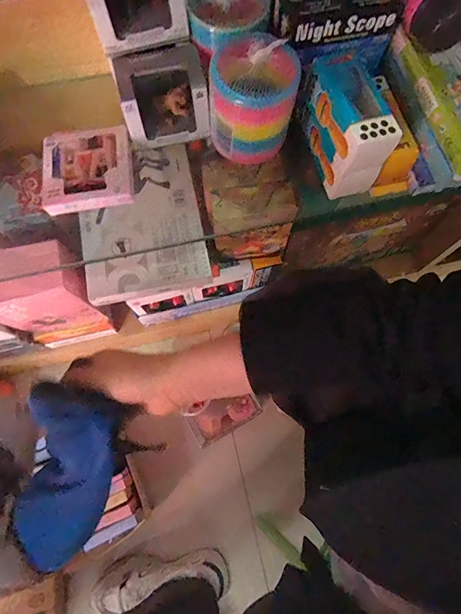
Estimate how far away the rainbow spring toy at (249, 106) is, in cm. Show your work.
Endpoints: (255, 33), (255, 164)
Real span: about 15.3 cm
Span in pixels = 164 - 33 = 131 px
Focal length: about 350 px
Depth = focal length * real span / span in pixels = 350 * 15.3 / 131 = 40.9 cm
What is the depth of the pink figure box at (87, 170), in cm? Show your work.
Endpoints: (42, 170), (133, 170)
Real span: about 11.1 cm
Span in pixels = 133 - 42 = 91 px
Depth = focal length * real span / span in pixels = 350 * 11.1 / 91 = 42.7 cm
